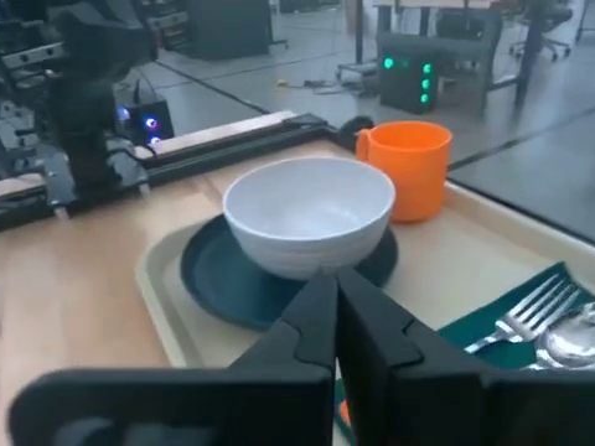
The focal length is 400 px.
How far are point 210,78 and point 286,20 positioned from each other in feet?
4.192

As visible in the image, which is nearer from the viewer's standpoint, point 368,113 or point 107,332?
point 107,332

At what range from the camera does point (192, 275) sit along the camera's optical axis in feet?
1.173

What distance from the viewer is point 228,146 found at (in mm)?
650

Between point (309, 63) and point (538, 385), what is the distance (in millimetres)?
4784

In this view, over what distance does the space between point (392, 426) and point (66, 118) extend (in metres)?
0.531

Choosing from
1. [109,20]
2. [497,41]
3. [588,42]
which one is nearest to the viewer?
[109,20]

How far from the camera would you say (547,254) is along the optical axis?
0.377 m

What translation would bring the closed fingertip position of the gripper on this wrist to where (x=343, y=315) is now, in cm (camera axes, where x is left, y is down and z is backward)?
(0.1, 0.2, 2.2)

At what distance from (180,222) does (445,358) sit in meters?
0.460

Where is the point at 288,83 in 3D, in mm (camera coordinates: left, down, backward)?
(94, -1432, -4092)

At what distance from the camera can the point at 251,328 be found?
30.2 centimetres

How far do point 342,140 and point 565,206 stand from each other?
188.5 cm

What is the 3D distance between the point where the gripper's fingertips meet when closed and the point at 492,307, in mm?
259

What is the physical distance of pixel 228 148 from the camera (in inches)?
24.81

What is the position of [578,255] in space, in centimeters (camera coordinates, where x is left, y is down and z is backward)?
(-25.4, 3.0, -35.7)

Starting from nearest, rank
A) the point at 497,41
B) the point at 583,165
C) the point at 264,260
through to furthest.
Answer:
the point at 264,260 → the point at 583,165 → the point at 497,41

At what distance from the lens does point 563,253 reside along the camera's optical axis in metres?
0.367

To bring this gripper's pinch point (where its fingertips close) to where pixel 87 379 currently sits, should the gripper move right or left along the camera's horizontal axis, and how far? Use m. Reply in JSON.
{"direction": "left", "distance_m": 0.029}

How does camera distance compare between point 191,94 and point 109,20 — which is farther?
point 191,94

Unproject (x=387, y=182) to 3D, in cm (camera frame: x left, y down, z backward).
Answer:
(-8.1, -3.6, -35.8)

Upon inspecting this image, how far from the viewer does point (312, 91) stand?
3.805 meters

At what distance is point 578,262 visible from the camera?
0.356m

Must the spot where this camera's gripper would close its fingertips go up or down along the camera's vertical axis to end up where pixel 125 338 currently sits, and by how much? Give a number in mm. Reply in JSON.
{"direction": "down", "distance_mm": 79}

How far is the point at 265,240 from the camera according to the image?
29.7cm

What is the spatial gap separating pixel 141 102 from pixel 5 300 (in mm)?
2245

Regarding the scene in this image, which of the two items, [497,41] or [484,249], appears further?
[497,41]
